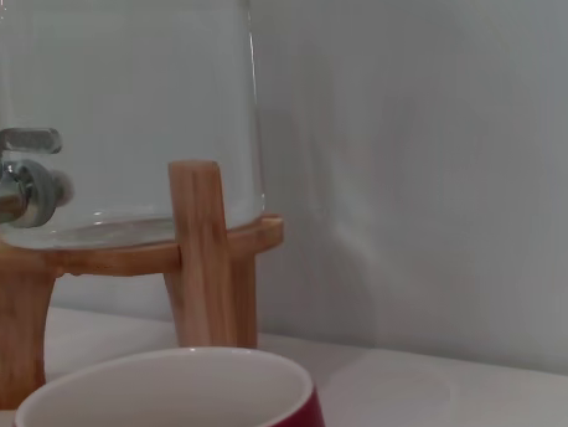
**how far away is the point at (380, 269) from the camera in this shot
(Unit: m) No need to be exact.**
The point at (380, 269) sits about 0.52 m away.

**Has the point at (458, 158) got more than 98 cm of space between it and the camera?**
No

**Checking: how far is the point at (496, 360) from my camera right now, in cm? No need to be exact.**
Estimated at 49 cm.

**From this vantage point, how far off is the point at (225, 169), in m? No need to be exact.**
0.40 m, roughly.

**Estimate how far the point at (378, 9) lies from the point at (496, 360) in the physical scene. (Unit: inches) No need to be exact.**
My estimate is 9 in.

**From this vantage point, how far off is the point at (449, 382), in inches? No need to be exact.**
Around 18 in.

